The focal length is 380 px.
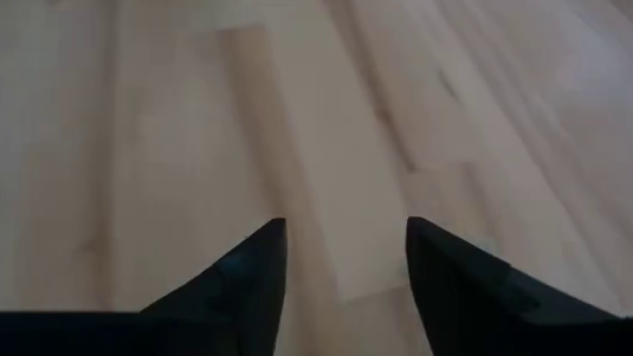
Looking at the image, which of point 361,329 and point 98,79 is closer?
point 361,329

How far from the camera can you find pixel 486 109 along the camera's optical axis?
0.212 m

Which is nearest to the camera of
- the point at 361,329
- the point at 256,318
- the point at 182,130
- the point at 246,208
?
the point at 256,318

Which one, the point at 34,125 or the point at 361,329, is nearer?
the point at 361,329

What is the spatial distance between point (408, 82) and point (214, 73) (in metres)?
0.112

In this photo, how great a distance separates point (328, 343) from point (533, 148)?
14.1cm

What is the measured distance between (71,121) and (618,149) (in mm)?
289

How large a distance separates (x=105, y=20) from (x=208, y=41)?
74 millimetres

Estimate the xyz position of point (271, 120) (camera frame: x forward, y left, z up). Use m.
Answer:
(0.207, 0.024, 0.031)

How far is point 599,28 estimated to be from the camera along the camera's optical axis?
0.244 metres

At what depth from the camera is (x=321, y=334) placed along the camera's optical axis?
154 millimetres

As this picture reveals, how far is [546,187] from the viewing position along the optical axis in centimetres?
18.8

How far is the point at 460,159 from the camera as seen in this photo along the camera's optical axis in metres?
0.196

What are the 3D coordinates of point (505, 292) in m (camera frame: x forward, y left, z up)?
(0.065, -0.032, -0.019)

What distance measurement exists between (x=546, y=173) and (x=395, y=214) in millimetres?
80

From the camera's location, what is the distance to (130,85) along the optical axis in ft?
0.712

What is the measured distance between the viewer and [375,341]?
154 millimetres

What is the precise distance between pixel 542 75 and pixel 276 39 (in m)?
0.159

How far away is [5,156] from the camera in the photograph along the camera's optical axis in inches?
7.57

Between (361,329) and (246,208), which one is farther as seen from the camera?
(246,208)

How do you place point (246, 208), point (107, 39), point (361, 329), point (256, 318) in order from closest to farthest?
point (256, 318), point (361, 329), point (246, 208), point (107, 39)

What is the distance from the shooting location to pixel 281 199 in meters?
0.183

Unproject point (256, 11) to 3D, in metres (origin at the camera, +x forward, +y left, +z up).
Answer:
(0.250, 0.040, 0.110)
